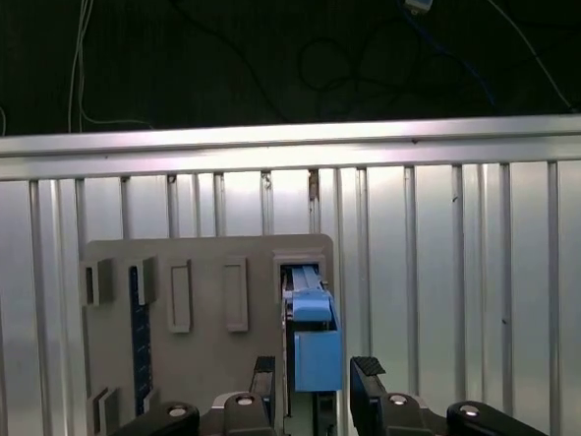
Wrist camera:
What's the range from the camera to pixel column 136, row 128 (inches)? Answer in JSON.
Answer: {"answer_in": 45.2}
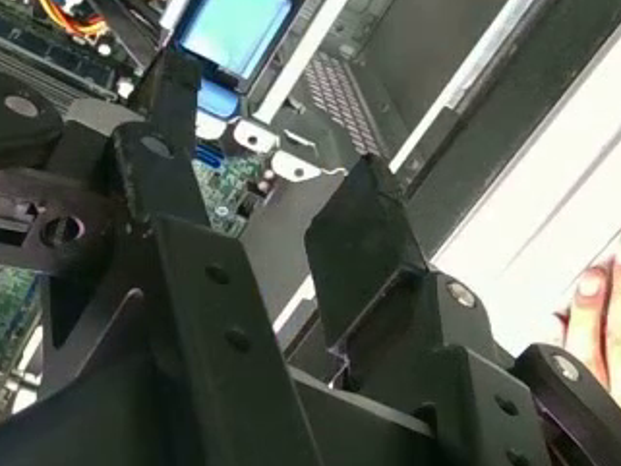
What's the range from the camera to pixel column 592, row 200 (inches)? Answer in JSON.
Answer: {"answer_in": 17.8}
